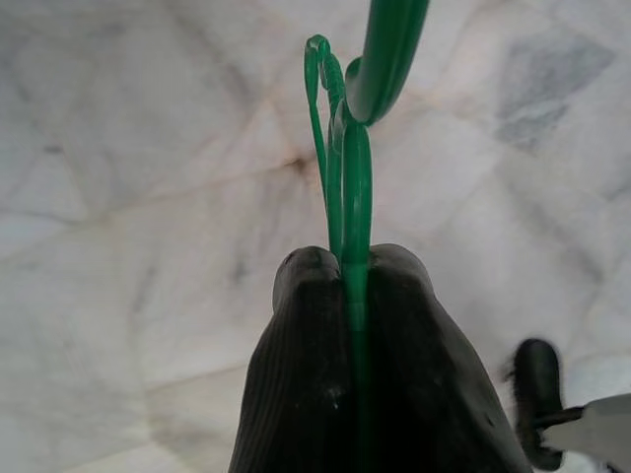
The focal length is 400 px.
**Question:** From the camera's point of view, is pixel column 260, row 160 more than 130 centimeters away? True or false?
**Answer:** False.

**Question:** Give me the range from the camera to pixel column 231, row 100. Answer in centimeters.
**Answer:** Its depth is about 75.4 centimeters.

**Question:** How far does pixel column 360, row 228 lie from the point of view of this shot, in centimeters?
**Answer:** 8.2 centimeters.

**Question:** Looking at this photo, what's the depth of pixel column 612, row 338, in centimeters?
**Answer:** It's roughly 63.8 centimeters from the lens.

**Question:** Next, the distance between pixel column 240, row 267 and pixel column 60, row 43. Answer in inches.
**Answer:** The distance is about 25.9 inches.

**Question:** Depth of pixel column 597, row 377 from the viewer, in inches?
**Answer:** About 24.9 inches from the camera.

